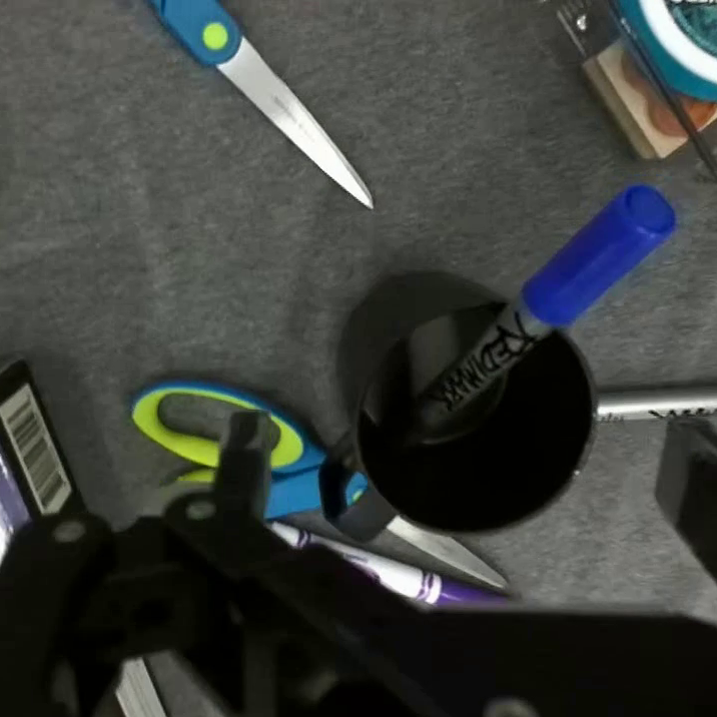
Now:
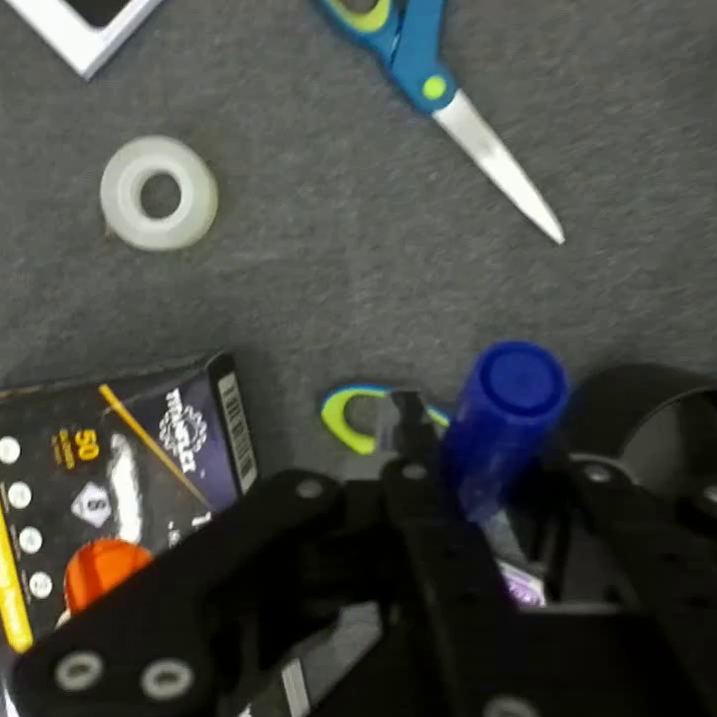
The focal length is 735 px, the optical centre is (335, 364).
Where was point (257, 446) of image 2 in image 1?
[69, 458]
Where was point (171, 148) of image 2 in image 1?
out of view
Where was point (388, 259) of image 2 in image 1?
[187, 239]
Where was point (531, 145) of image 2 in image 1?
[332, 98]
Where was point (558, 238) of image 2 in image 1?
[367, 204]
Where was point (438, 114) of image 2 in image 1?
[224, 67]
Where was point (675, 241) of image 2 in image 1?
[491, 197]
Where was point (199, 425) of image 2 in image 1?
out of view
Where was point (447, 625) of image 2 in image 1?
on the gripper
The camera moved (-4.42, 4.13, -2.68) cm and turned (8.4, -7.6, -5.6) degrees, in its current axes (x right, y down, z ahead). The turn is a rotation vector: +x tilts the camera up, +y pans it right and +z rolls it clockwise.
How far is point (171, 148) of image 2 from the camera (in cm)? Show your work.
Same point in image 1: out of view, so can't triangulate
Depth ≈ 35.2 cm
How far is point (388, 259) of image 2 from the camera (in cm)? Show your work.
Same point in image 1: (187, 239)
Lens distortion: small
With the camera's turn undone = (187, 239) rotated by (-8.4, 7.6, 5.6) degrees = (295, 340)
Shift in x = 295 - 388 = -93 px
Pixels from centre = 295 - 335 = -40 px
Depth = (focal length × move right - pixels from centre × move ahead) / shift = (735 × (-4.42) - (-40) × (-2.68)) / (-93) = (-3248.7 - 107.2) / (-93) = -3355.9 / (-93) = 36.1 cm
